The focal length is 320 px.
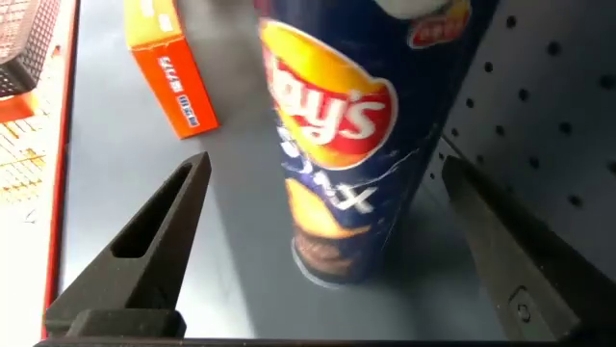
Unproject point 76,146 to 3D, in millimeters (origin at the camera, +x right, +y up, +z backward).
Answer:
(-243, 27, -331)

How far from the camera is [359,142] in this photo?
10.5 cm

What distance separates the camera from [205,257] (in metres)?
0.256

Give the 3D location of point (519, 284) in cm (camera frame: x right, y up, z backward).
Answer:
(5.4, -2.9, -8.1)

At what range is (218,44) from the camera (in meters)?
0.432

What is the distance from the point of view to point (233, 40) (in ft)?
1.433

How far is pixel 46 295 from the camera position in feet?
0.760

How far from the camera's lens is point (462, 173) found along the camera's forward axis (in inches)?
4.40

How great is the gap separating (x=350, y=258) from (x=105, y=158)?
0.906 ft

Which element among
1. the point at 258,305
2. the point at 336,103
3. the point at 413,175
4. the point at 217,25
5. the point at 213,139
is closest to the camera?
the point at 336,103

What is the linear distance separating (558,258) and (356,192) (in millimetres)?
67

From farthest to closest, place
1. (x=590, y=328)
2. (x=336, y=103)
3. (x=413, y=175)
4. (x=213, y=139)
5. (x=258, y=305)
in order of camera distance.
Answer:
1. (x=213, y=139)
2. (x=258, y=305)
3. (x=413, y=175)
4. (x=336, y=103)
5. (x=590, y=328)

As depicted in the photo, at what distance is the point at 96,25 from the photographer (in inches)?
18.62

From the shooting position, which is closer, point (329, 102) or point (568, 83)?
point (329, 102)

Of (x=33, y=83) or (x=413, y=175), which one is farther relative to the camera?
(x=33, y=83)

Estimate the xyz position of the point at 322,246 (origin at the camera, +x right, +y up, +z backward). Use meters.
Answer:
(0.008, -0.040, -0.173)

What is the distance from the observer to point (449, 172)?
127 millimetres

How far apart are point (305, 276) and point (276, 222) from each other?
0.053 meters

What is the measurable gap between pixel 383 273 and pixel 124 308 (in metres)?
0.211

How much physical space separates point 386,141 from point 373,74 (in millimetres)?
27

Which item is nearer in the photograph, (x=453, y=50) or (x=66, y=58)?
(x=453, y=50)

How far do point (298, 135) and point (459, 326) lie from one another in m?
0.197

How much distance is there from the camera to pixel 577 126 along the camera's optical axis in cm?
14.7
